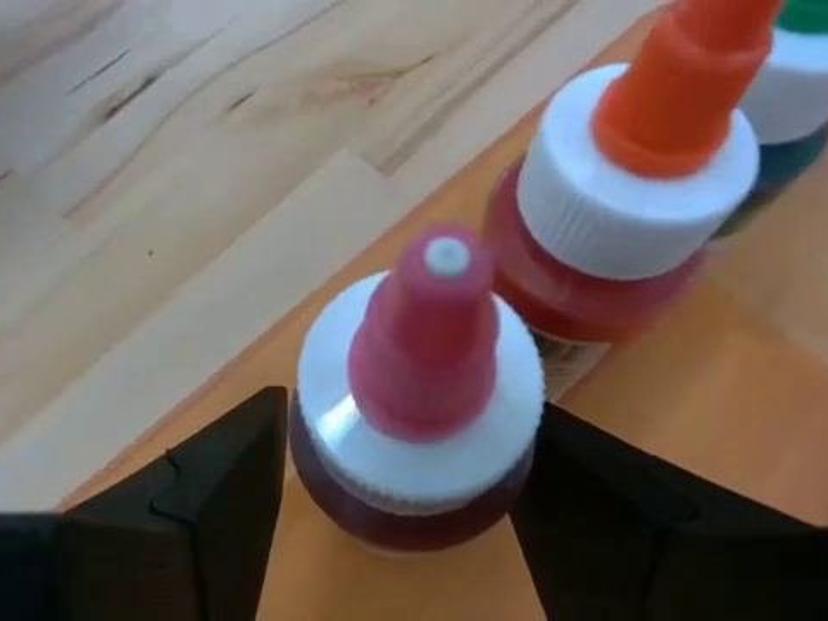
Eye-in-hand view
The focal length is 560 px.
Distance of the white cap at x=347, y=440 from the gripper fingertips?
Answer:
Roughly 1.4in.
